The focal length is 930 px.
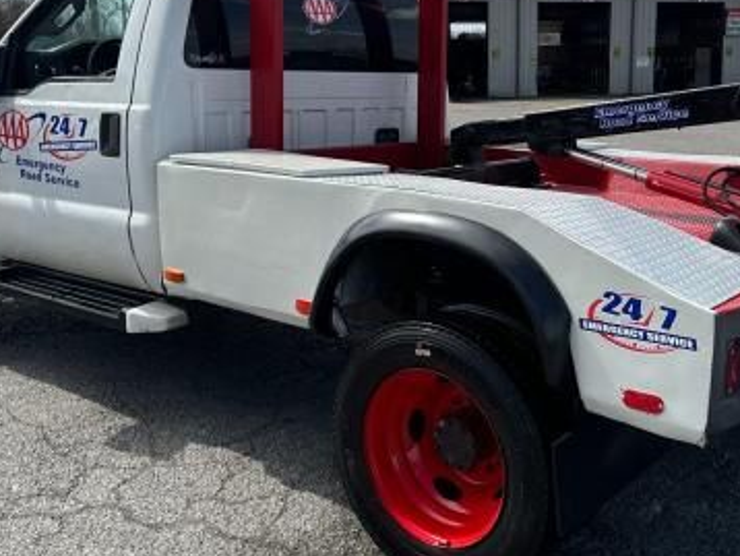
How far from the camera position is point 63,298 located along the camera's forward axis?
4366 mm

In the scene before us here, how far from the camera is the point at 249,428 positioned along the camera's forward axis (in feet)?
14.4

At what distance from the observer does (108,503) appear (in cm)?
370

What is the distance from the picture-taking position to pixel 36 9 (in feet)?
15.3

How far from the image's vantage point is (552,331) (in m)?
2.54

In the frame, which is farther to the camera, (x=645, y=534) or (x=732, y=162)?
(x=732, y=162)

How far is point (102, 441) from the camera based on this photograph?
168 inches

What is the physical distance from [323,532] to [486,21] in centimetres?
3389

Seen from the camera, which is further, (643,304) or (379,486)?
(379,486)

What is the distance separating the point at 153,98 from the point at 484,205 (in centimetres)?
178

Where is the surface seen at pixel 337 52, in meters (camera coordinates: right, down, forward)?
(-0.16, -1.16, 4.72)

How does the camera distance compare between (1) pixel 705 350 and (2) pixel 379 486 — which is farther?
(2) pixel 379 486

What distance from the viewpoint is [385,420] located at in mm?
3097

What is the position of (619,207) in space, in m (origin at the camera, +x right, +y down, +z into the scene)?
(0.78, -0.22, 2.86)

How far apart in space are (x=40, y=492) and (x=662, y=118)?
275 cm

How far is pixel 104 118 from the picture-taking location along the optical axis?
161 inches

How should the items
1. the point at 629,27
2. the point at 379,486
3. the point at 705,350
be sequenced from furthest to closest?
the point at 629,27 > the point at 379,486 > the point at 705,350

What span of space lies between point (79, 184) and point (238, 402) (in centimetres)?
129

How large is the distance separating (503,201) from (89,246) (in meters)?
2.26

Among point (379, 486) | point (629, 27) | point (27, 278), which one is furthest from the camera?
point (629, 27)

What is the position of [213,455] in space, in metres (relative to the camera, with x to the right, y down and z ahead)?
(-0.66, 0.75, 4.10)

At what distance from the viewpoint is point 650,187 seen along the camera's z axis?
4095 millimetres

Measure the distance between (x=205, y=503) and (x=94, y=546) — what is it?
1.46ft
